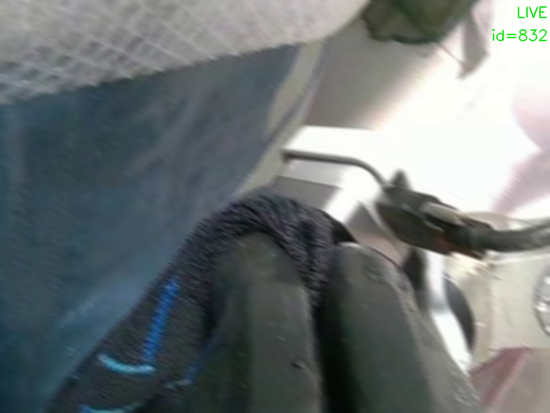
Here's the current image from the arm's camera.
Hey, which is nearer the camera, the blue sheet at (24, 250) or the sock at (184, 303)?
the sock
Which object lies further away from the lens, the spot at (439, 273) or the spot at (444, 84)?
the spot at (444, 84)
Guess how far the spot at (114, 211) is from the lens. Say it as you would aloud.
twenty-eight centimetres
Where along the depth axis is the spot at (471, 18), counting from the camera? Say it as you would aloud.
forty-nine centimetres
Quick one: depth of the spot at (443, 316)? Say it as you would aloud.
eighteen centimetres
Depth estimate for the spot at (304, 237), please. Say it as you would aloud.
nine centimetres
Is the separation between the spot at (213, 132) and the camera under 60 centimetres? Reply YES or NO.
YES
